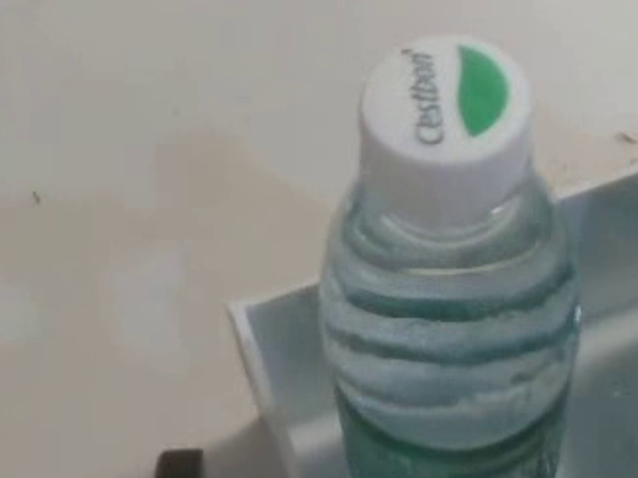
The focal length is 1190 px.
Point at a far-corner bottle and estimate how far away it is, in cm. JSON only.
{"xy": [449, 332], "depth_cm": 25.6}
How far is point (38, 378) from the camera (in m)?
0.417
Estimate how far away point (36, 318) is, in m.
0.430
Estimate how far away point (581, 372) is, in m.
0.388
